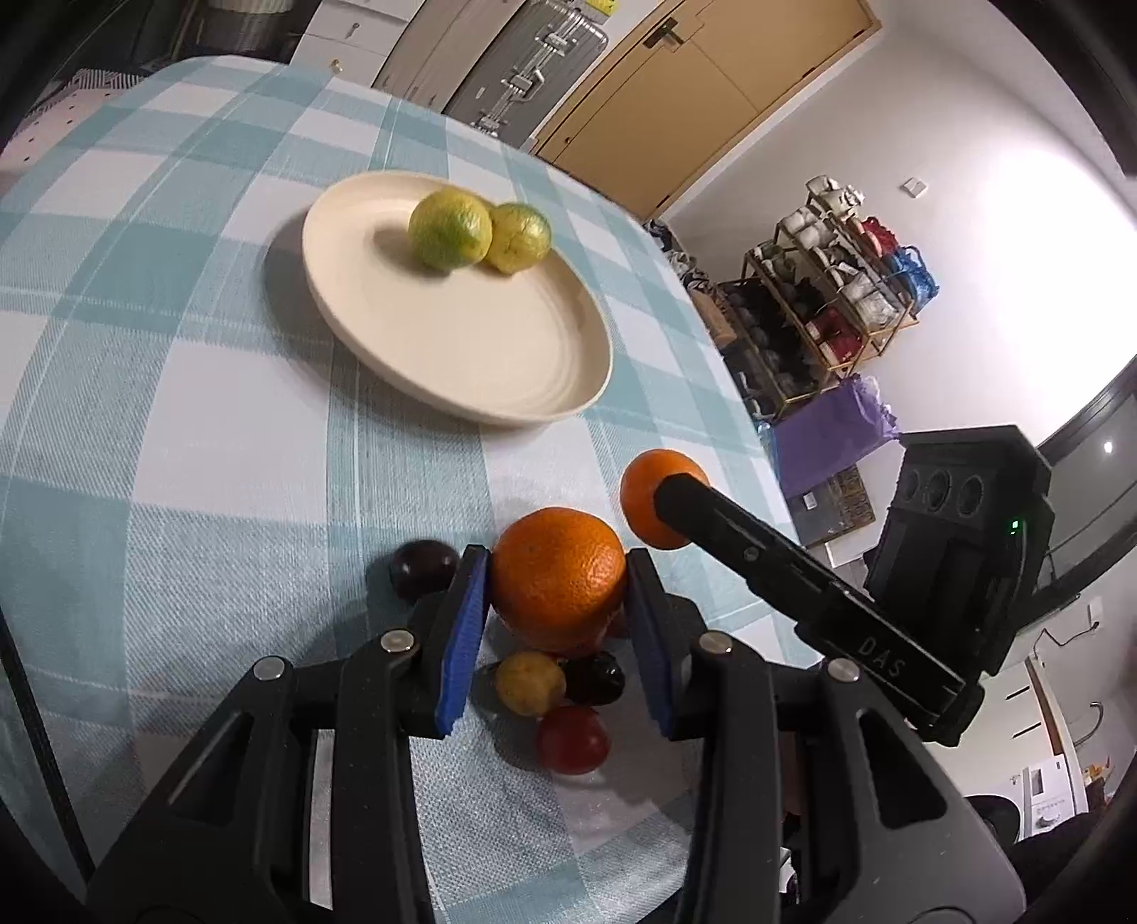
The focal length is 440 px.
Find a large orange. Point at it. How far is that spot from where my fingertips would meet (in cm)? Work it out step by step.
Where the fingertips would meet: pixel (556, 559), depth ≈ 13.1 cm
Large orange: pixel (558, 574), depth ≈ 11.3 cm
Forward = object depth - fingertip depth = 11.3 - 13.1 = -1.8 cm
Right of the fingertips ≈ 0.1 cm
Down from the fingertips ≈ 0.0 cm
Straight-line distance = sqrt(forward^2 + right^2 + down^2) = sqrt((-1.8)^2 + 0.1^2 + 0.0^2) = 1.8 cm
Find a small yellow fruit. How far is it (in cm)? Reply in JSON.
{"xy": [530, 683], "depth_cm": 13.9}
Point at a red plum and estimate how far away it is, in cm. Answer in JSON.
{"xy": [573, 740], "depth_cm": 13.3}
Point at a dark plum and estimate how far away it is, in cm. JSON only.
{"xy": [597, 677], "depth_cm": 15.6}
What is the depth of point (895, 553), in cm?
16.2
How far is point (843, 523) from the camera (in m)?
1.43
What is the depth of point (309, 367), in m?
0.17
